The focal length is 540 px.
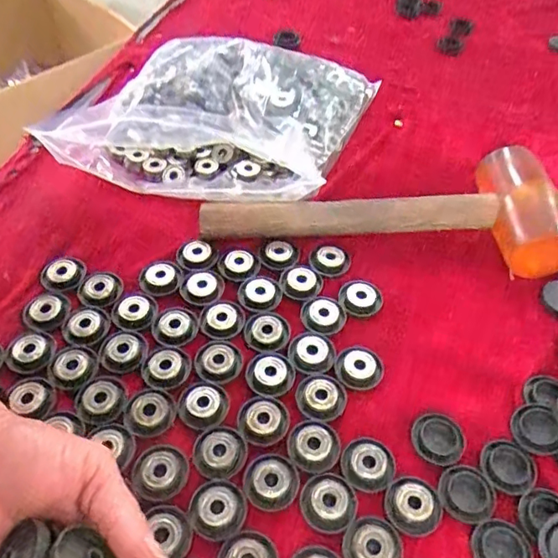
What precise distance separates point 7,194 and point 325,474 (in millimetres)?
356

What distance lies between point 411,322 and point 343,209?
0.105 m

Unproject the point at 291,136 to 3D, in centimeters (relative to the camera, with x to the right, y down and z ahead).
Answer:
(1.1, -12.5, 47.4)

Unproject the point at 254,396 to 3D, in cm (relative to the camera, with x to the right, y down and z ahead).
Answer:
(-1.7, 7.9, 36.1)

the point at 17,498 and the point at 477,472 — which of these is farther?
the point at 477,472

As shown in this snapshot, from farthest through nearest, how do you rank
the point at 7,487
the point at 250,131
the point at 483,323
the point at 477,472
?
the point at 250,131
the point at 483,323
the point at 477,472
the point at 7,487

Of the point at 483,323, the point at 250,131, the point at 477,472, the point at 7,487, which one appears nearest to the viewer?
the point at 7,487

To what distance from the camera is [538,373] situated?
0.372 m

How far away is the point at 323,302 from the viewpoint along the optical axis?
1.338 feet

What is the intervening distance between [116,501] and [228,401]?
13.0 cm

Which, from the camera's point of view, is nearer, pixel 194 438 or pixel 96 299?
pixel 194 438

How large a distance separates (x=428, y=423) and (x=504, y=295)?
13.6cm

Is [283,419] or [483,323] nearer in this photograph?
[283,419]

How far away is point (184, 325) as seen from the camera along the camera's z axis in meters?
0.391

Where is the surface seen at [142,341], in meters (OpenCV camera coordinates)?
(-0.097, 0.045, 0.384)

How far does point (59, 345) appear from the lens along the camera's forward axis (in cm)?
38.1

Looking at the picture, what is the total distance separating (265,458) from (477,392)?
155mm

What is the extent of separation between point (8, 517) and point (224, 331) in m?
0.188

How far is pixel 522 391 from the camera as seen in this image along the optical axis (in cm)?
36.6

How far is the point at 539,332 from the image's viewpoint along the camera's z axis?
1.302 ft

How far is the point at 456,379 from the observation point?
0.381 meters

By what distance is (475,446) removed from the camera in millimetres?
343

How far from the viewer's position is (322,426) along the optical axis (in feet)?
1.131
